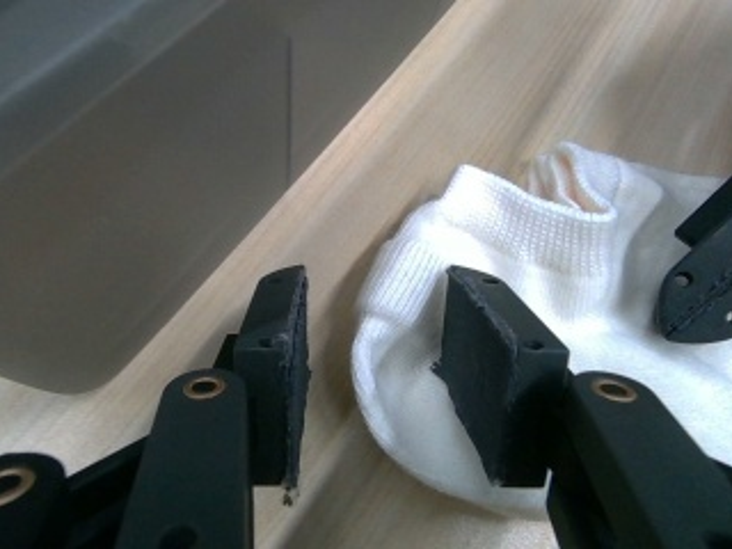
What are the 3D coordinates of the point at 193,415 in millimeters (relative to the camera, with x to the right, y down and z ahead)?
(-22, 18, 61)

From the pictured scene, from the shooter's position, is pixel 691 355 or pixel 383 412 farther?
pixel 691 355

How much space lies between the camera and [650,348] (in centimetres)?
10.1

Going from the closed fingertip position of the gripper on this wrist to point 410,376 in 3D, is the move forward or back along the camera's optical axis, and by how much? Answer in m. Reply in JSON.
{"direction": "back", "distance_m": 0.021}

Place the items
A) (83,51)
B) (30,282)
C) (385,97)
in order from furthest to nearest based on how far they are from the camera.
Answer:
(385,97), (30,282), (83,51)

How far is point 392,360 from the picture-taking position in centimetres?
9.1

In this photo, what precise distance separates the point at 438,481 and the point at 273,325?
0.050 metres

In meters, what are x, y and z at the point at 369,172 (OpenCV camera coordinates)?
(0.001, -0.028, 0.138)

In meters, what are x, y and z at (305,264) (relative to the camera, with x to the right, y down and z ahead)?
(-0.015, -0.003, 0.123)

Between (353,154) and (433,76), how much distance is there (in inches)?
1.61

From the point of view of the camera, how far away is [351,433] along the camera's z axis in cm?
10.7

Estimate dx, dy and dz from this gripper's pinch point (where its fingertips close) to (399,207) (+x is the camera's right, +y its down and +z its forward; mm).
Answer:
(6, -26, 20)

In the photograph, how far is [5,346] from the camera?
7.1cm

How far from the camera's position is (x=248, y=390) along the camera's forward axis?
0.231ft

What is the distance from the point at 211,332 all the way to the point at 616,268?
9.3cm

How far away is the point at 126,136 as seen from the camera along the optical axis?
0.063m

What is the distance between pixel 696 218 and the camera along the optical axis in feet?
0.357

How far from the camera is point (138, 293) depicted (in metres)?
0.092

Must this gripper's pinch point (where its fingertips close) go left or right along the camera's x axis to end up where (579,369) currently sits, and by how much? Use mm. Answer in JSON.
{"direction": "right", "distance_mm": 39}

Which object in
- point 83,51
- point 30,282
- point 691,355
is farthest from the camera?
point 691,355

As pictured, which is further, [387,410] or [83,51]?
[387,410]

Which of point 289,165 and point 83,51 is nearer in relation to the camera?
point 83,51

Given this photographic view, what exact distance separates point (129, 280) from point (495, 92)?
12.2 cm

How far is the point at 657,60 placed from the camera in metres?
0.170

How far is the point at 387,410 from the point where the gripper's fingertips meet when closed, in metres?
0.028

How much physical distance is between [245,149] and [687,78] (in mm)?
151

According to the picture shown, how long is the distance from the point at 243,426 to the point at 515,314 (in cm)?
4.4
